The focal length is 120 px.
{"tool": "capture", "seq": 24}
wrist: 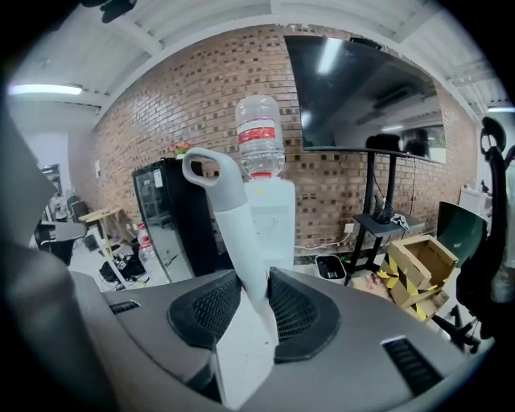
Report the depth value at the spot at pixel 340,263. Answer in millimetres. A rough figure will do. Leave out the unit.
800
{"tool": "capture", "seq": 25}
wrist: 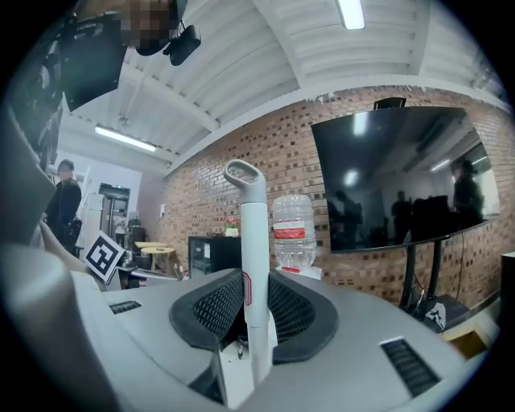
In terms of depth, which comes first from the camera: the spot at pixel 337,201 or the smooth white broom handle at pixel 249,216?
smooth white broom handle at pixel 249,216
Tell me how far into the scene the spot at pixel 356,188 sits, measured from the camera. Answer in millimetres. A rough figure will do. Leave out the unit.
477
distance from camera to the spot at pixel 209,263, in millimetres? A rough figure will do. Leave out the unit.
858
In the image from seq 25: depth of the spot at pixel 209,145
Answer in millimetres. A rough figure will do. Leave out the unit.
1886
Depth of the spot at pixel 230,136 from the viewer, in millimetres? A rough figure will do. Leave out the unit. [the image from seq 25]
1621
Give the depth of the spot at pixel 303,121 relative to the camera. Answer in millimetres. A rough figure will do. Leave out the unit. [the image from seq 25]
1075
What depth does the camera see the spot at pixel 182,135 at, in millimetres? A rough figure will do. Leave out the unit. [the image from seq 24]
941
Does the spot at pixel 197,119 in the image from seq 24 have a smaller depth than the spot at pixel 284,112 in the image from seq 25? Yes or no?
Yes
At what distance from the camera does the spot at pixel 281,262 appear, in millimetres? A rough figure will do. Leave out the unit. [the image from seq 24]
657
